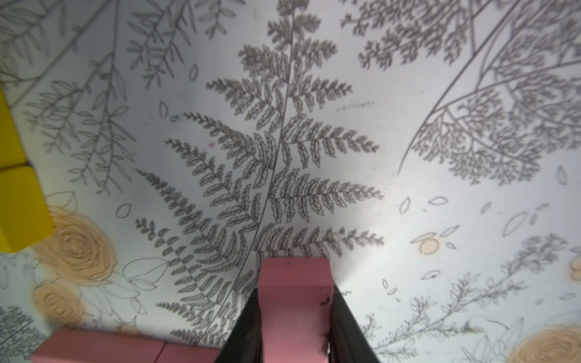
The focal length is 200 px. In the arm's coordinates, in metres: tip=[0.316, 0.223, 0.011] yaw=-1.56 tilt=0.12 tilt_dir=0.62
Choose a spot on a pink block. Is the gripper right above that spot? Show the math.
Pink block: at (295, 281)
Going straight down, the gripper lands at: (294, 299)
Offset right in the picture ≈ 0.001 m
Offset up in the picture ≈ 0.022 m
Picture right, in the arm's axes = (cos(yaw), sin(yaw)) = (cos(-1.56), sin(-1.56)) = (0.011, -1.000)
Picture up, in the arm's axes = (-sin(yaw), cos(yaw)) = (1.000, 0.011)
Move = offset right * picture right + offset up * picture up = 0.001 * (0.011, -1.000) + 0.022 * (1.000, 0.011) = (0.022, -0.001) m
Target = tip + move = (0.316, 0.223) + (0.022, -0.001) = (0.338, 0.222) m
Length of the move = sqrt(0.022^2 + (-0.001)^2) = 0.022 m
Lined up (within 0.02 m)? 0.022 >= 0.02, so no
